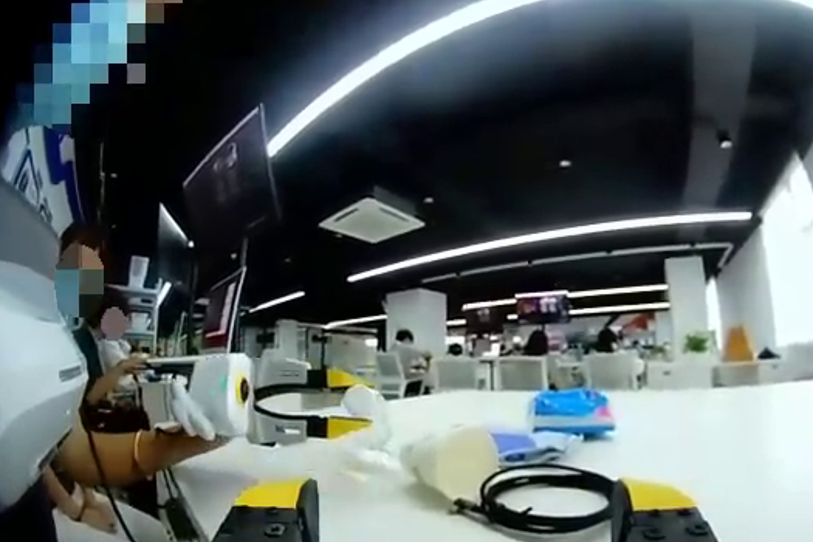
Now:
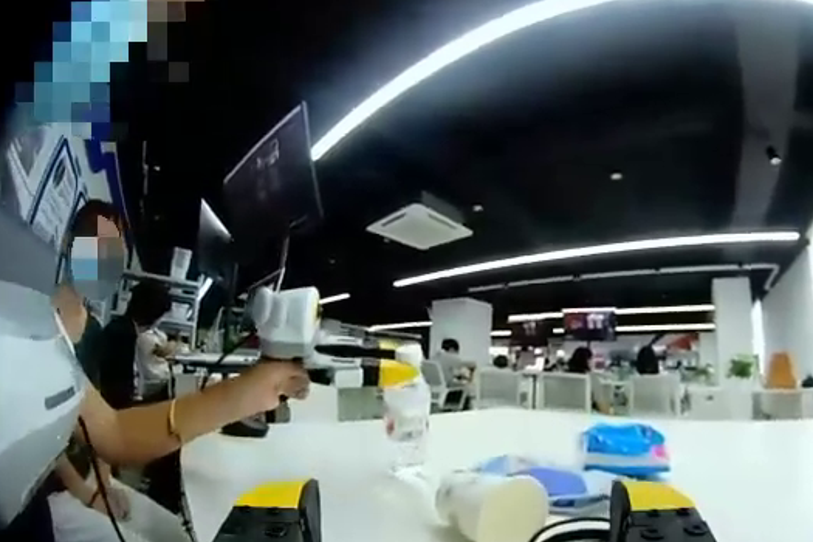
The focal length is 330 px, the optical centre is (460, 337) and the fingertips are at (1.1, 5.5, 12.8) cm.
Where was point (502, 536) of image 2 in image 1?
[458, 480]
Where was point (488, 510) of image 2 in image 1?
[443, 458]
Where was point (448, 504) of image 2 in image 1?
[410, 458]
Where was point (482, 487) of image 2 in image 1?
[436, 439]
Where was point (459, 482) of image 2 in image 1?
[417, 440]
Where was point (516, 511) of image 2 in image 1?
[468, 457]
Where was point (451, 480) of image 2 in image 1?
[411, 441]
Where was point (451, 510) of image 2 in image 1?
[413, 464]
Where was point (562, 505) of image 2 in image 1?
[514, 459]
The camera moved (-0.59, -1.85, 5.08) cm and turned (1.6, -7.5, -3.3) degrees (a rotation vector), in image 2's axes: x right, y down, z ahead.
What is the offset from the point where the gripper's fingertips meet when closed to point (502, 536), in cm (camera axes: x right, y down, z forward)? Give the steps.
In image 1: (458, 480)
Lens distortion: too large to triangulate
Depth by eye ≈ 22.3 cm
Right of the camera ≈ 3.3 cm
Down from the camera ≈ 15.6 cm
From the fingertips = (right, down, depth) - fingertips = (3.3, 15.6, 22.3) - (1.1, 5.5, 12.8) = (2.2, 10.1, 9.5) cm
Between the fingers? no
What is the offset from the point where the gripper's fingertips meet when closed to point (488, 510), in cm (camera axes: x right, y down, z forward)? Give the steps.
In image 1: (443, 458)
Lens distortion: too large to triangulate
Depth by eye ≈ 22.2 cm
Right of the camera ≈ 2.1 cm
Down from the camera ≈ 12.9 cm
From the fingertips = (right, down, depth) - fingertips = (2.1, 12.9, 22.2) - (1.1, 5.5, 12.8) = (1.0, 7.4, 9.4) cm
Between the fingers? no
